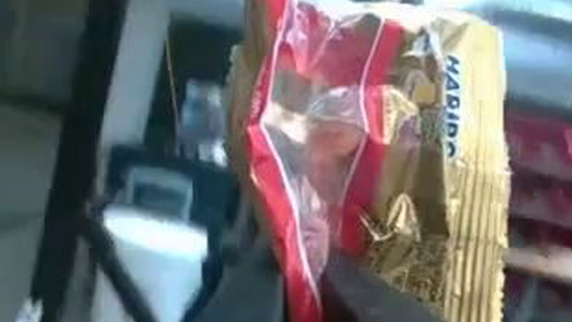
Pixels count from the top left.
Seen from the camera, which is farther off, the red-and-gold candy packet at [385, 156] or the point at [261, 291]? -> red-and-gold candy packet at [385, 156]
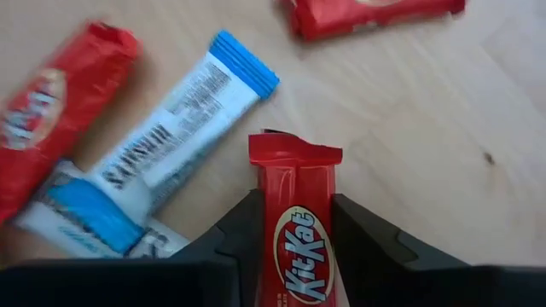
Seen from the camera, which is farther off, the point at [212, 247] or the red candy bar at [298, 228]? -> red candy bar at [298, 228]
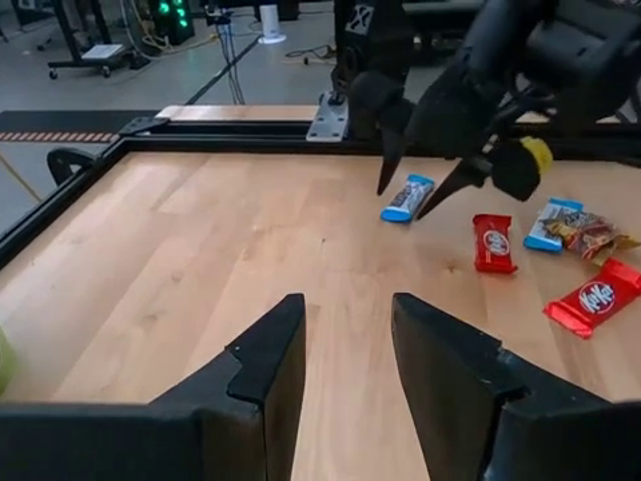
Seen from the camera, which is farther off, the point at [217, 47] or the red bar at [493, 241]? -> point at [217, 47]
